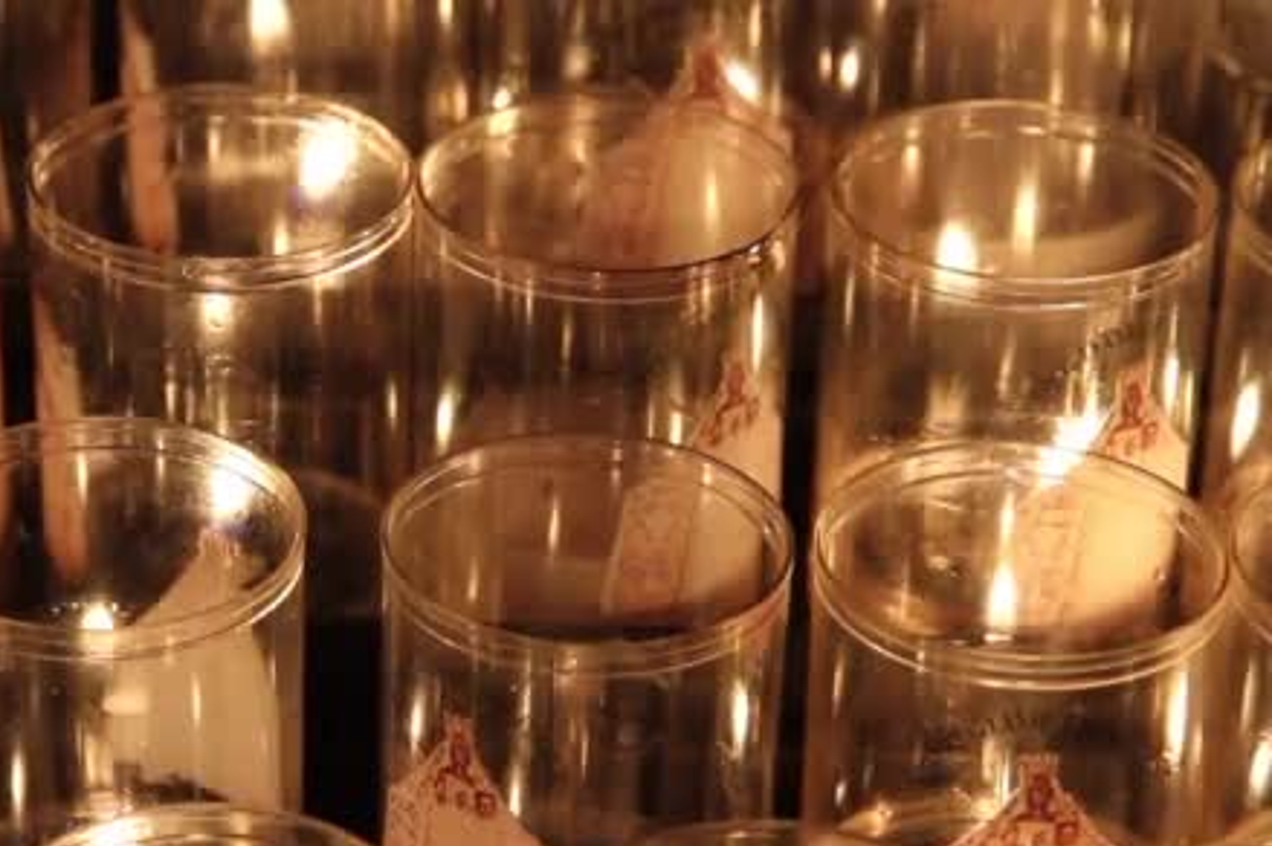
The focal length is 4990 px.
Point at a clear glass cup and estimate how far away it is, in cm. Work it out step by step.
Location: (239, 291)
Edges: (111, 105), (378, 586)
Apparent span = sqrt((378 - 111)^2 + (586 - 105)^2) = 550 px
Physical span: about 9.2 cm
Distance = focal length * physical span / apparent span = 4990 * 9.2 / 550 = 83.5 cm
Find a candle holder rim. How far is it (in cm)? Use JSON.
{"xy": [76, 444], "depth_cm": 80.8}
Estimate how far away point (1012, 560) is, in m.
0.799
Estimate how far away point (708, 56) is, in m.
0.892
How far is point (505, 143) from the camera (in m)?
0.853
